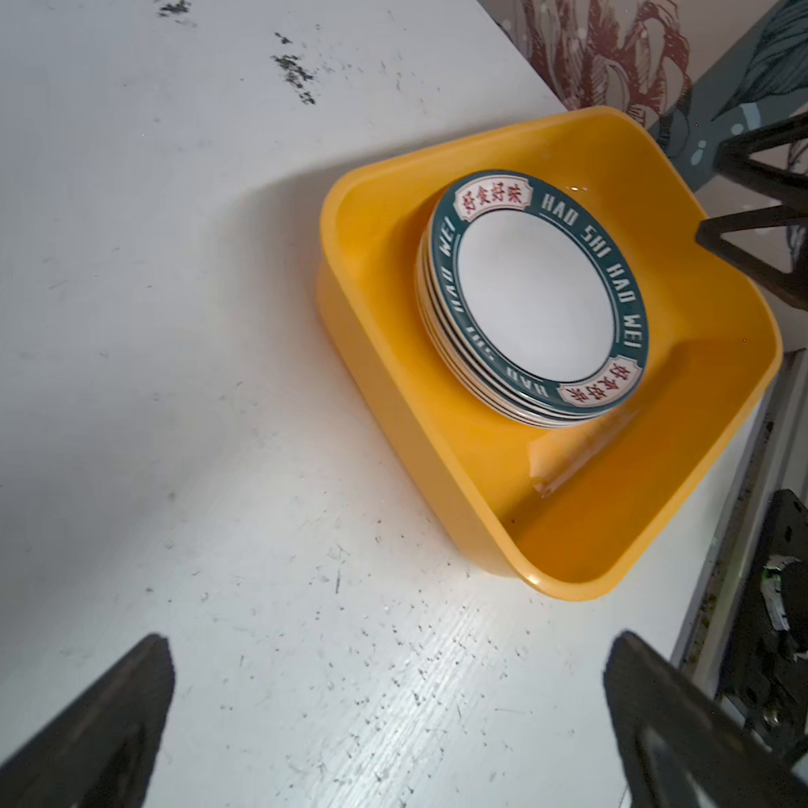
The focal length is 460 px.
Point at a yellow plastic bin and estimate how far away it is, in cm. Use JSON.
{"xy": [554, 503], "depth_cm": 31.2}
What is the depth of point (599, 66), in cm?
51.8
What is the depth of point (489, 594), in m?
0.28
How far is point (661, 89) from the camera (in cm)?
49.1
